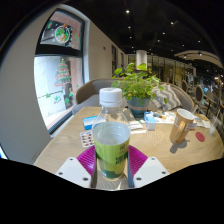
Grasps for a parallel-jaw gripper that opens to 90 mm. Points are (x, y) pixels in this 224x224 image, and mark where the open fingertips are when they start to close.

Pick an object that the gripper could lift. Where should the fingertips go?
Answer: [[142, 124], [157, 124]]

